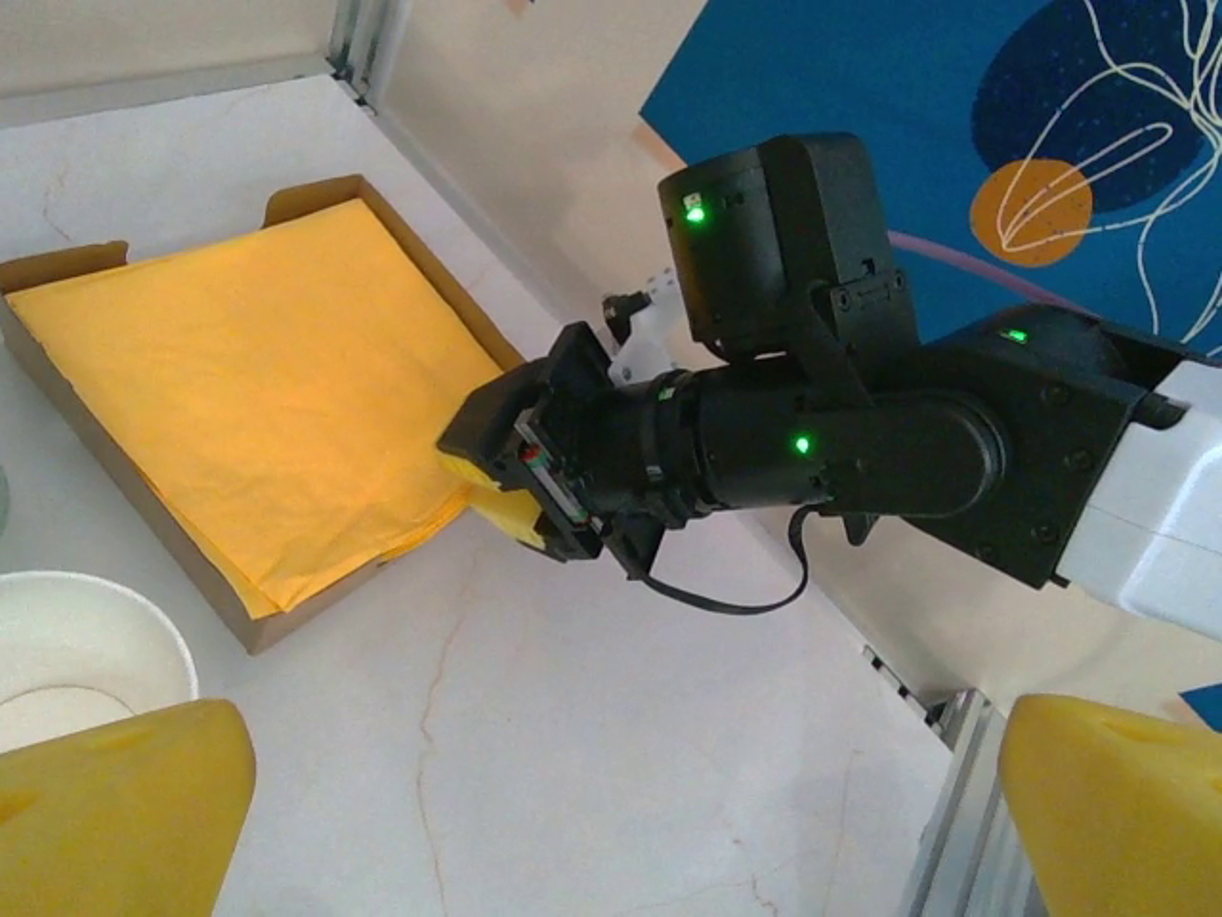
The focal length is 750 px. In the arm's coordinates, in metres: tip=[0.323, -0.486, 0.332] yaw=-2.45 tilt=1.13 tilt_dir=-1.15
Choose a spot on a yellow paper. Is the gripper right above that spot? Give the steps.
Yellow paper: pixel (231, 383)
Going straight down, the gripper lands at: (275, 913)
Error right in the image ≈ -0.082 m
Error up in the image ≈ 0.227 m
Image right, in the arm's axes = (cos(yaw), sin(yaw)) = (cos(-2.45), sin(-2.45)) = (-0.770, -0.638)
Image up, in the arm's axes = (-sin(yaw), cos(yaw)) = (0.638, -0.770)
Move = error right · image right + error up · image up = -0.082 · (-0.770, -0.638) + 0.227 · (0.638, -0.770) = (0.208, -0.122) m
New position = tip + move = (0.323, -0.486) + (0.208, -0.122) = (0.531, -0.608) m
Length of the move = √(0.208² + (-0.122)²) = 0.241 m
Lined up (within 0.02 m)? 0.241 ≥ 0.02, so no
